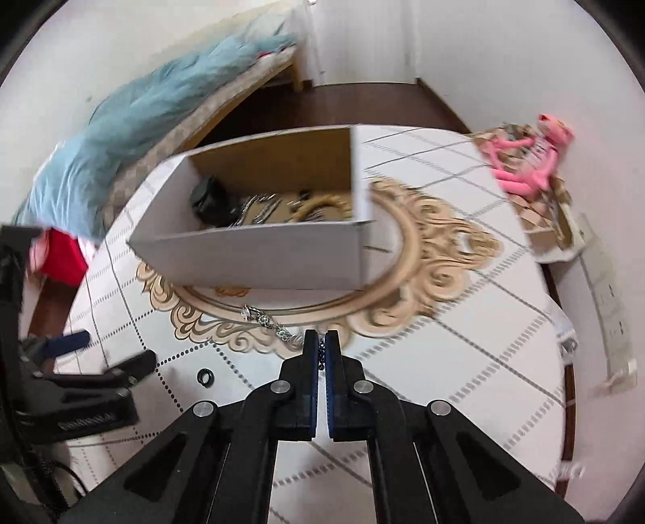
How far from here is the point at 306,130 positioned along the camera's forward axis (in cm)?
19.2

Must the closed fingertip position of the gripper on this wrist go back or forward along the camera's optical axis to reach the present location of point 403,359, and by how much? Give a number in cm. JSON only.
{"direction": "forward", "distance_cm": 2.0}

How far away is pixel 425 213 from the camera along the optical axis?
21.4cm

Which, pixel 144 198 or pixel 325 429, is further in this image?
pixel 144 198

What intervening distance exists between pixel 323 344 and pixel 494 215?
216 millimetres

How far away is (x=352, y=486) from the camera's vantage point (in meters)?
0.109

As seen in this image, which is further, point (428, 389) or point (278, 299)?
point (278, 299)

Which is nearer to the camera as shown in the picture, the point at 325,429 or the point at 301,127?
the point at 325,429

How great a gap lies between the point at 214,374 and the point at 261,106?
7.015 ft

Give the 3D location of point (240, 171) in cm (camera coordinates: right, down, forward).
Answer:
(-8.3, -10.5, 23.1)

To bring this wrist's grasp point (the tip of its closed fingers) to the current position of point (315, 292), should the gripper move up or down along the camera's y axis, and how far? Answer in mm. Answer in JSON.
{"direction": "up", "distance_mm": 23}

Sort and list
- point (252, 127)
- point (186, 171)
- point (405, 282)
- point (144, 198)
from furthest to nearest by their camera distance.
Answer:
1. point (252, 127)
2. point (144, 198)
3. point (186, 171)
4. point (405, 282)

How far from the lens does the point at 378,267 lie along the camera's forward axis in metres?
0.190

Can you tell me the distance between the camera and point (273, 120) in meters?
1.443

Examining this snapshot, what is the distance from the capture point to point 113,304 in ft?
0.698

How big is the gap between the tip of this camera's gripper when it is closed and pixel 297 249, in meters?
0.055

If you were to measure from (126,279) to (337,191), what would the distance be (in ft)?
0.866

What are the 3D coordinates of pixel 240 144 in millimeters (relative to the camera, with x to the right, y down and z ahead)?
(-77, -123, 206)

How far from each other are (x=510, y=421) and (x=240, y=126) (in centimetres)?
192.6

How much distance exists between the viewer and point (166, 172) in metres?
0.355

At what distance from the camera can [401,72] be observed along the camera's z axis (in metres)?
1.600

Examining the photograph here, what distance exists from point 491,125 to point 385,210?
1051 mm

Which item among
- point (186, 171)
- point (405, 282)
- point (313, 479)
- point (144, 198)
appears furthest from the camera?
point (144, 198)

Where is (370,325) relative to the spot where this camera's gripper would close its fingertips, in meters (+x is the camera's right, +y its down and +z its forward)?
(0.033, -0.001, 0.037)

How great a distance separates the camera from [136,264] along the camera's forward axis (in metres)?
0.240

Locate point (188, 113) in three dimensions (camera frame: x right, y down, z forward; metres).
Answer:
(-0.409, -0.497, 0.568)

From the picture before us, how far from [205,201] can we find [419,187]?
0.206m
